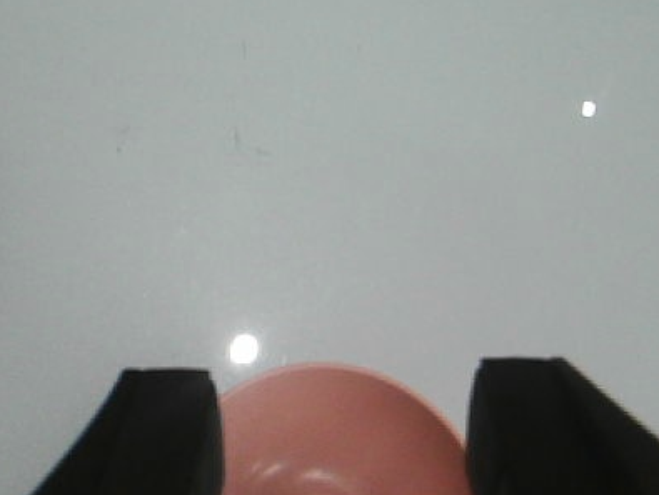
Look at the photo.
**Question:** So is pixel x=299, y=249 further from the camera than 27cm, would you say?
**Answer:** yep

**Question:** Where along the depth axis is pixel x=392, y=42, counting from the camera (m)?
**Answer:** approx. 0.665m

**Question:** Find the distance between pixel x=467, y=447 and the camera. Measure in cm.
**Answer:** approx. 11.1cm

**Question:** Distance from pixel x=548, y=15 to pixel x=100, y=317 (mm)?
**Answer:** approx. 482mm

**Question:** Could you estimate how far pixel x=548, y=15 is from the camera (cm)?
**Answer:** approx. 72.1cm

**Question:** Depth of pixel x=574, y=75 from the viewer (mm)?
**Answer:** approx. 668mm

